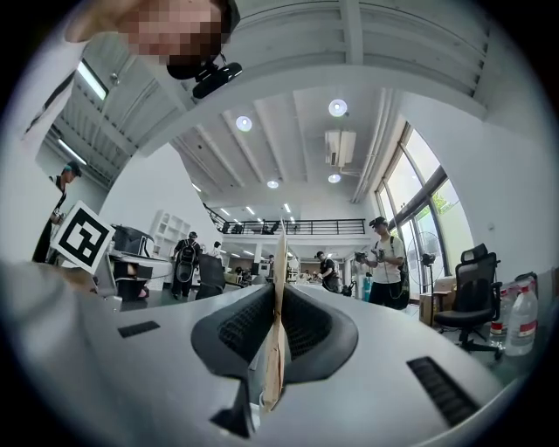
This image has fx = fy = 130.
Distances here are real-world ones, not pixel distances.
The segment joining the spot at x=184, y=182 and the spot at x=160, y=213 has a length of 1.19 metres.
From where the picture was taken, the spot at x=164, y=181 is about 2.57 metres away.
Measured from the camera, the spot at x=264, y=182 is 7.19 metres away.
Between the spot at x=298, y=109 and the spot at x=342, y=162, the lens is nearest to the spot at x=298, y=109.
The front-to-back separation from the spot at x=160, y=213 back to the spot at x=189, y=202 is 0.93 metres.
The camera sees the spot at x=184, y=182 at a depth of 3.25 metres.
